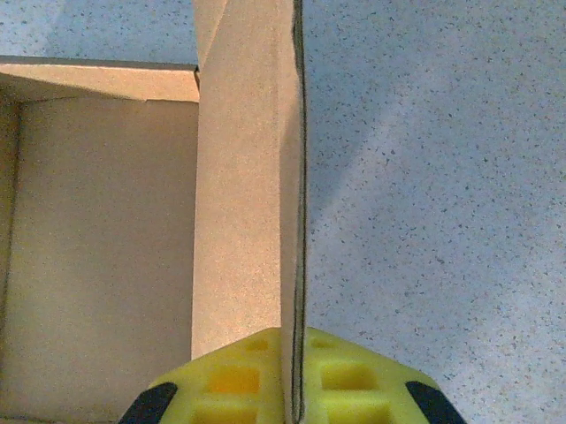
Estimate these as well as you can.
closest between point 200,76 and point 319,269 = point 200,76
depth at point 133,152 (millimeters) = 285
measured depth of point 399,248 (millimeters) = 311
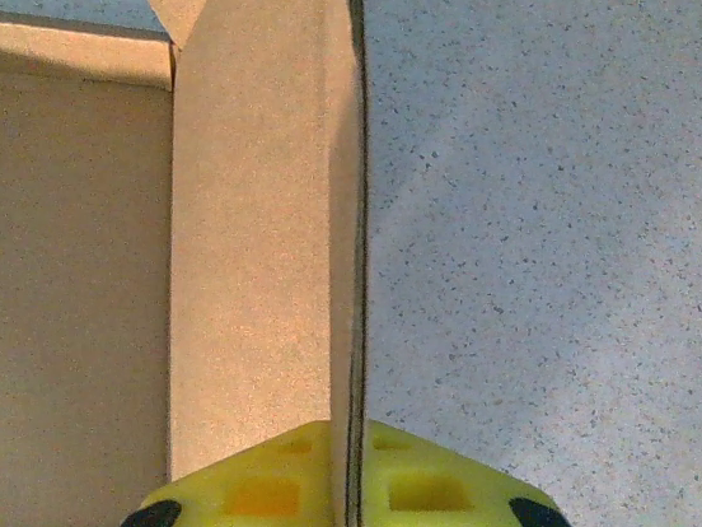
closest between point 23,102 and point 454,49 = point 23,102
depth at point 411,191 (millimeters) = 318
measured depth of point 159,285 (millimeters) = 278
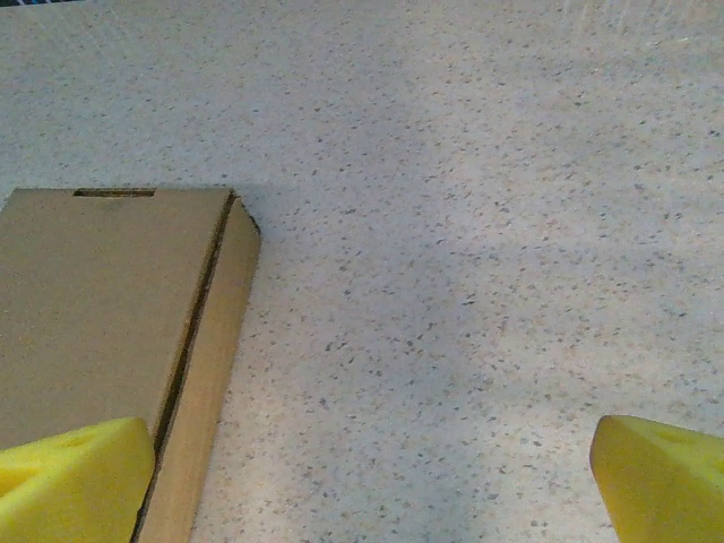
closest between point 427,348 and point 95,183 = point 427,348
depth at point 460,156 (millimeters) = 311
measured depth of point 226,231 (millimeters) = 253
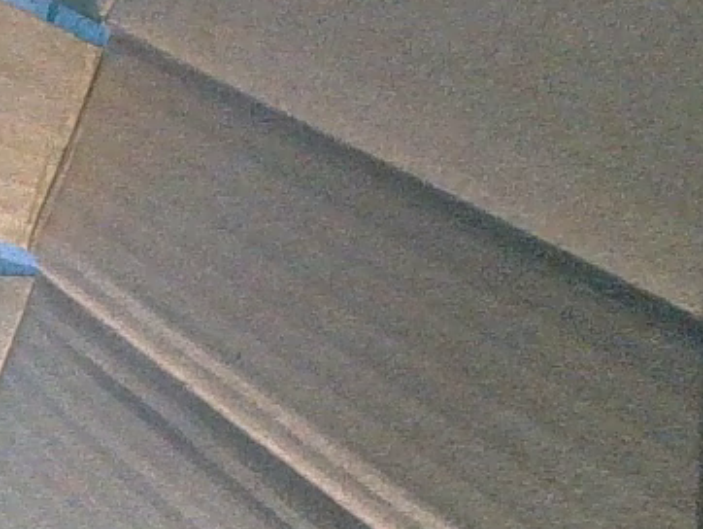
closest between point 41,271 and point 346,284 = point 346,284
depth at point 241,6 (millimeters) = 138
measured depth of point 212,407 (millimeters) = 133
